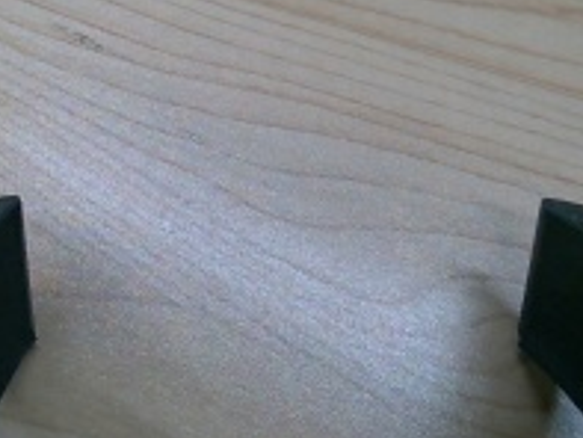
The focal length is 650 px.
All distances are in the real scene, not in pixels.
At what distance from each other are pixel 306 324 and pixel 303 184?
0.025 metres

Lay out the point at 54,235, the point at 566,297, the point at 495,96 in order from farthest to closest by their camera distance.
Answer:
the point at 495,96, the point at 54,235, the point at 566,297

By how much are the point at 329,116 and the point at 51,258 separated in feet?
0.186

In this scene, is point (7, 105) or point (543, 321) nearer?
point (543, 321)

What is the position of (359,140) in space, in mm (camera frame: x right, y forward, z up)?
(12, 121, 15)

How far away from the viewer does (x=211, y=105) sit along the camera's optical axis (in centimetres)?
12.1

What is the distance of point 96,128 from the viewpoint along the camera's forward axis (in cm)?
11.6

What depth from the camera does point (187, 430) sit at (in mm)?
95

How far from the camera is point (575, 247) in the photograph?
0.079m

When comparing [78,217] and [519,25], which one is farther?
[519,25]

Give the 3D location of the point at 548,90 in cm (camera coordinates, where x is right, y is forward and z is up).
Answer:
(5.0, 13.0, 2.5)

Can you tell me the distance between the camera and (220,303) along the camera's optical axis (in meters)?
0.104

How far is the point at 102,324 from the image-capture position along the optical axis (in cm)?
10.0

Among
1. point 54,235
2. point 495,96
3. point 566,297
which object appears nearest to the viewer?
point 566,297

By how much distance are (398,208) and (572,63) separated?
0.051 m

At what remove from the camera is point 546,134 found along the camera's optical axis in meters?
0.125

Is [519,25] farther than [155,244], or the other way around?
[519,25]

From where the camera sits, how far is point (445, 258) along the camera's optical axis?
111 mm

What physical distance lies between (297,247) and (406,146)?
0.029 meters

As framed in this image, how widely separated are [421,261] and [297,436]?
3.5 cm

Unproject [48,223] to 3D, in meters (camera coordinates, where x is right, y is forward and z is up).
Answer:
(-0.042, 0.107, -0.001)

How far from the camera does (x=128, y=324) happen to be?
10.1cm

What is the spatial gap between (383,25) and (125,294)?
76mm
